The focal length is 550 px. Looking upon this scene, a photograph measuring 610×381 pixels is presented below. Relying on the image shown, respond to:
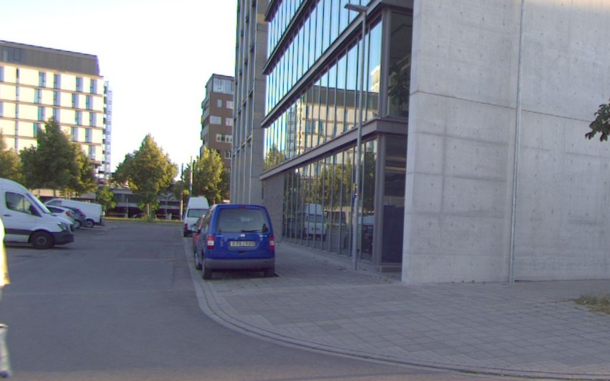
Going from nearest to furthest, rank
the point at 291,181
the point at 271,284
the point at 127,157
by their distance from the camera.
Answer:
the point at 271,284 < the point at 291,181 < the point at 127,157

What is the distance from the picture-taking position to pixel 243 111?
45.8 metres

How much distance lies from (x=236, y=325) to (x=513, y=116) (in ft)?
28.9

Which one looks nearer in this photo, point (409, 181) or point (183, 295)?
point (183, 295)

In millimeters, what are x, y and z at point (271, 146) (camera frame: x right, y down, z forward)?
(-1916, -2545, 34246)

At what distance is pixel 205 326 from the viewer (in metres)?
7.70

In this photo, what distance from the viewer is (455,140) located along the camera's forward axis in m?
12.9

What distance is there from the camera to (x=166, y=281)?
12.7 metres

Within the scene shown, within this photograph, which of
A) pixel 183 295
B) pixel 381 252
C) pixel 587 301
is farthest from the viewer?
pixel 381 252

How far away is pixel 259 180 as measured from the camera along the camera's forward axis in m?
38.0

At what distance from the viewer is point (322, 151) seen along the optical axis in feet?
71.8

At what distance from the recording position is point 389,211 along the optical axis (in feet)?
60.9

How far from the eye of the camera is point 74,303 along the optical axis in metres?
9.34

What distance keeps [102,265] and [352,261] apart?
6646 mm

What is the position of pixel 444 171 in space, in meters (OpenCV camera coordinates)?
(3.31, -0.43, 12.76)

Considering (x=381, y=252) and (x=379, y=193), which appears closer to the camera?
(x=379, y=193)

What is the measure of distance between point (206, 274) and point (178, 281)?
1206 millimetres

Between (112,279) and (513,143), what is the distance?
32.1 feet

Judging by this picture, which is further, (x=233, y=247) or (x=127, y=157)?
(x=127, y=157)

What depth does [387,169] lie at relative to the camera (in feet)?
61.1

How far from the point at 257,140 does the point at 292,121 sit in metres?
14.2

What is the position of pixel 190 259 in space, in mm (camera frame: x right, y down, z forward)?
(-3698, 2190, 18694)

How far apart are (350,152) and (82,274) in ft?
28.0
